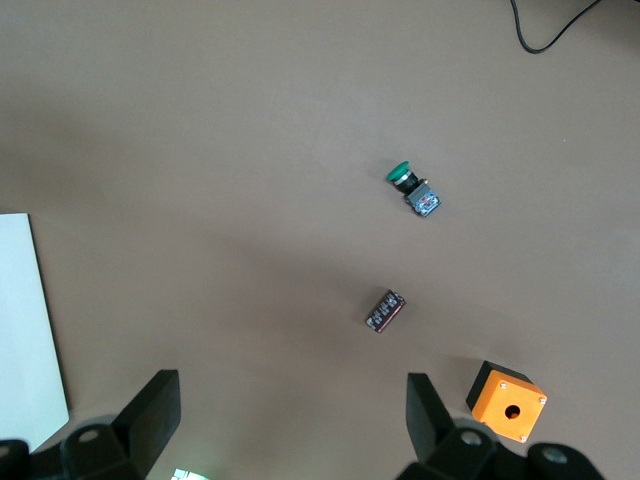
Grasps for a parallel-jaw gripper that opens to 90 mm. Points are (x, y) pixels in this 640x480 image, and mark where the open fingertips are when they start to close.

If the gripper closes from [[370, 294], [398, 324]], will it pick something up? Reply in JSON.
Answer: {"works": true}

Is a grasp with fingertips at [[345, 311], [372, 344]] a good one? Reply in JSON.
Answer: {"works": false, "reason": "misses"}

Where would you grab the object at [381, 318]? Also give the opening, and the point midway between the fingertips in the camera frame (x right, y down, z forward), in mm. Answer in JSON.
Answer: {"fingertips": [[372, 299], [396, 319]], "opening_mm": 48, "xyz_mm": [94, 103, 587]}

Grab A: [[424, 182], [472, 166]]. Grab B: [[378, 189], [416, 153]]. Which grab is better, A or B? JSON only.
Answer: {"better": "B", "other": "finger_hits_object"}

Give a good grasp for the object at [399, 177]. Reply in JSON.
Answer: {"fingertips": [[397, 202], [428, 175]]}

